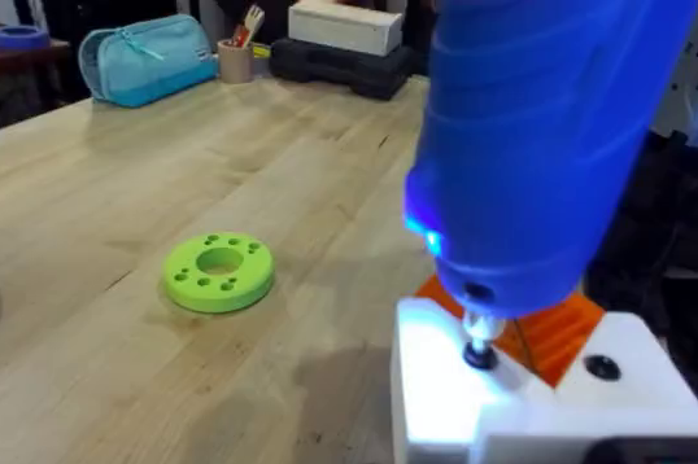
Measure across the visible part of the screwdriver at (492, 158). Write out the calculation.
Real span ≈ 5.6 cm
Endpoints: (418, 145), (626, 182)
Span in pixels = √((626 - 418)² + (182 - 145)²) = 211 px
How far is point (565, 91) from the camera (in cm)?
10.6
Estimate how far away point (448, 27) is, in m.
0.112
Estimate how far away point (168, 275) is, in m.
0.382
